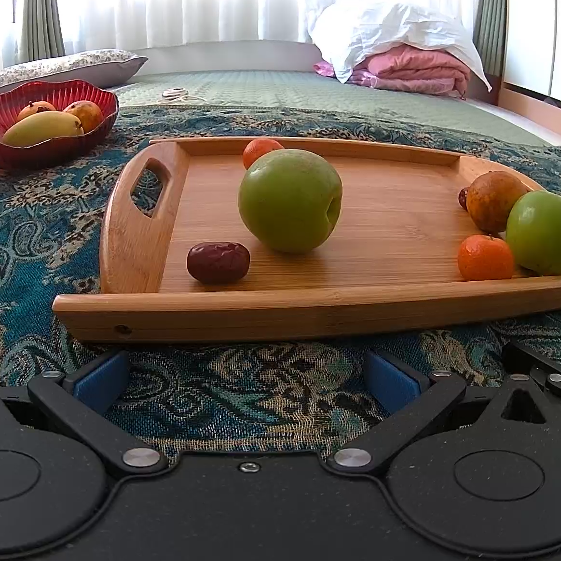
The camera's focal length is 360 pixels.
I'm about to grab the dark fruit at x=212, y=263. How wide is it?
0.020m.
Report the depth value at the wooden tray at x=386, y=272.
0.197m.
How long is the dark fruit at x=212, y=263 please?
0.031m.
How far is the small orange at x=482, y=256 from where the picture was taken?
0.170m.
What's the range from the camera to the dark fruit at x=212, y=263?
0.173m.
